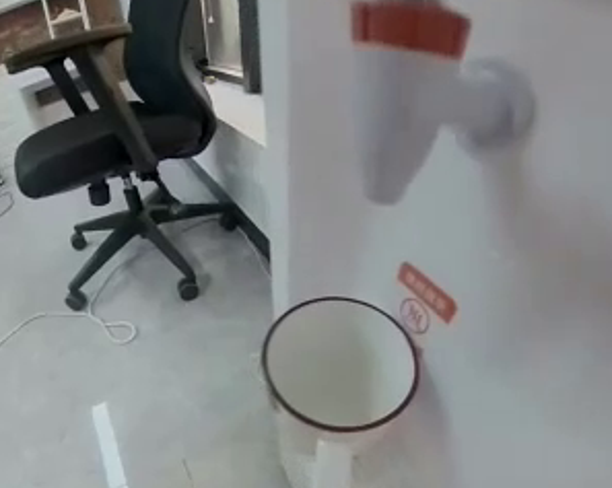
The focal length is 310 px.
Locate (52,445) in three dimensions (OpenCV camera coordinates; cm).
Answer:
(-64.5, 45.8, 52.2)

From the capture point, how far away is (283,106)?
142 mm

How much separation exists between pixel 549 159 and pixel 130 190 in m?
1.143

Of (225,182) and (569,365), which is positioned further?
(225,182)

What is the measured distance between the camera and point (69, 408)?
0.607 m

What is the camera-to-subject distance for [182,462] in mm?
533

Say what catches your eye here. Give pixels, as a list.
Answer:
- red tap (404,91)
- cup (343,367)

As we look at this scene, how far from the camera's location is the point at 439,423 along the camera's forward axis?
5.49 inches

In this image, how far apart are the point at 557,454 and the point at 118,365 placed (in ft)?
3.036

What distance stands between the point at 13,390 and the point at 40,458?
0.273 metres

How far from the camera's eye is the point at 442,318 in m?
0.133

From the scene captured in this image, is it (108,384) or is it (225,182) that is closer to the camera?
(108,384)

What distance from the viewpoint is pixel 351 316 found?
0.541ft

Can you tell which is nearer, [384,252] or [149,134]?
[384,252]

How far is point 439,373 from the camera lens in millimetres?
137

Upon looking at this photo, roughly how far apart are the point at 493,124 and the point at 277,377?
0.421ft

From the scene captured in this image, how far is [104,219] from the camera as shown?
1.111m

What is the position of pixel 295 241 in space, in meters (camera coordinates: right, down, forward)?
(-0.006, -0.001, 0.182)
